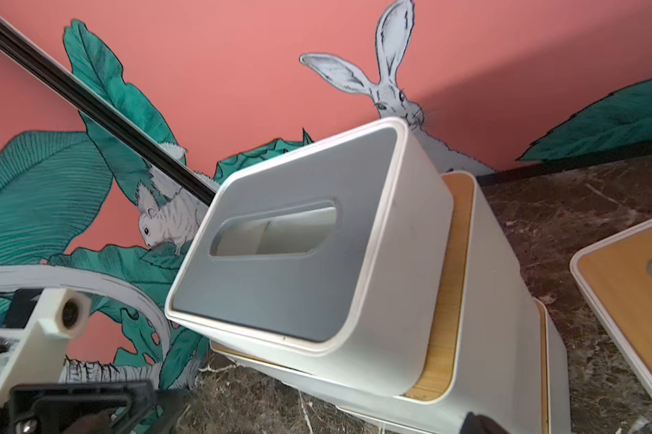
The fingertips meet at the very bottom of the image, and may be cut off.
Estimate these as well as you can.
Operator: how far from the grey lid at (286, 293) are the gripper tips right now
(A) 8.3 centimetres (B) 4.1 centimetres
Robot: (A)
